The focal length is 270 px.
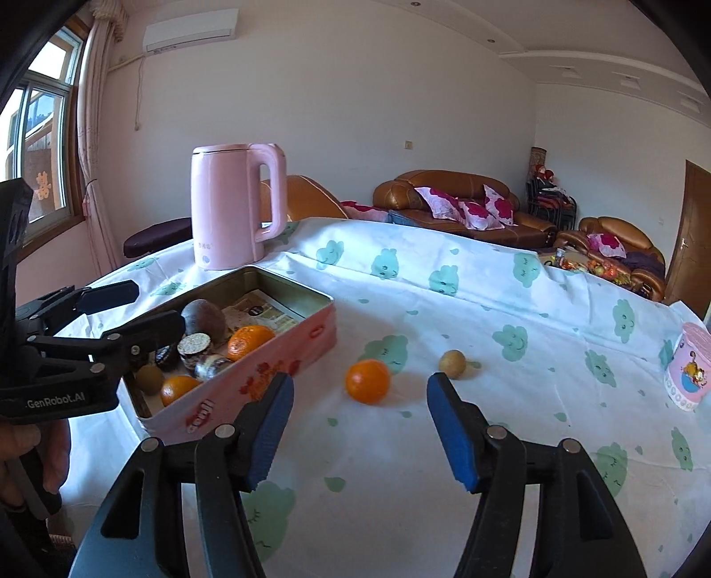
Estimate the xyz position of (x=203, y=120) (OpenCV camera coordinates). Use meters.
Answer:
(-1.227, -1.464, 1.518)

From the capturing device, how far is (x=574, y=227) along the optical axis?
287.3cm

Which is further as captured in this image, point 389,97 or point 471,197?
point 471,197

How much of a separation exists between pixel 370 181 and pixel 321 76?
114.2 centimetres

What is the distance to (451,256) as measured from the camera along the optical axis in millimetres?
372

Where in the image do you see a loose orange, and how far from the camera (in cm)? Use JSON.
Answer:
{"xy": [368, 381], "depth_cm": 19.6}

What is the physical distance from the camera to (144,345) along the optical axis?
103mm

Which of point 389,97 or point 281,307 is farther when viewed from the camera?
point 389,97

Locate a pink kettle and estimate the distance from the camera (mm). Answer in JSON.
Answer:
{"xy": [236, 209], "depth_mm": 395}

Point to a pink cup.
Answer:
(687, 371)

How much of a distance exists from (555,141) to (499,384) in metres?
4.619

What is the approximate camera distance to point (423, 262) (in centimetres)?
38.4

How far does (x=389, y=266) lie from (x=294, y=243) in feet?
0.603

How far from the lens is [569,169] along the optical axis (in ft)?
8.943

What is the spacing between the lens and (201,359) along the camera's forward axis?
0.195 metres

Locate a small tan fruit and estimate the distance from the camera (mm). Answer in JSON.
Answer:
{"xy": [452, 363], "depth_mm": 222}

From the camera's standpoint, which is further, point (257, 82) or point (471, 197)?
point (471, 197)

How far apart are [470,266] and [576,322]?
0.174 m

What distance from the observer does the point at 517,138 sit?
2925mm

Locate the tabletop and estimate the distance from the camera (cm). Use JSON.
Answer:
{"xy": [400, 459], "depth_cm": 16.3}

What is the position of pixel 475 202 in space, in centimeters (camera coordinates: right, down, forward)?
(122.7, -109.0, 254.7)

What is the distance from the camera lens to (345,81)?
183.5 centimetres
